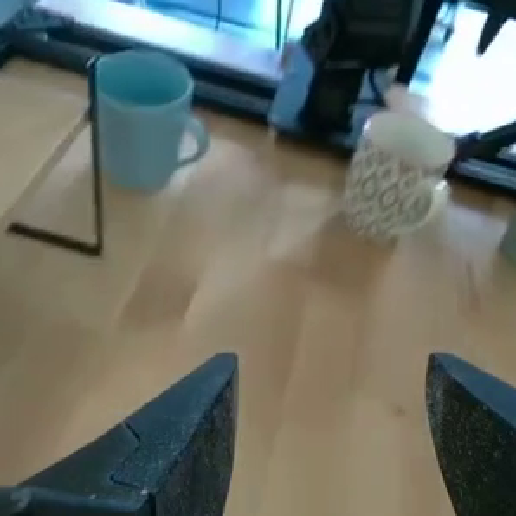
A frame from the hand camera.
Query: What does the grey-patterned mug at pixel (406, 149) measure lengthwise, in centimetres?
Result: 12.0cm
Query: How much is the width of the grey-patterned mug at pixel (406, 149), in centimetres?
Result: 8.1cm
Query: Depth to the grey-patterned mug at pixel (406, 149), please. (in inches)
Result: 19.4in
